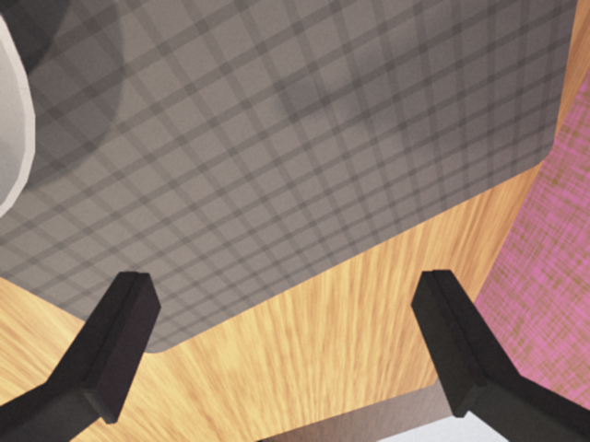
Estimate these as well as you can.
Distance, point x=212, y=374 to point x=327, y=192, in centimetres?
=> 25.7
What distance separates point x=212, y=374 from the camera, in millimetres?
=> 366
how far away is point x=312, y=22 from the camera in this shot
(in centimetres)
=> 17.1
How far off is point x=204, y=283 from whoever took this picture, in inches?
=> 10.7
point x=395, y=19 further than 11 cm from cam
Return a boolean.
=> True
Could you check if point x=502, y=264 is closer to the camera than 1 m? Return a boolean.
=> True
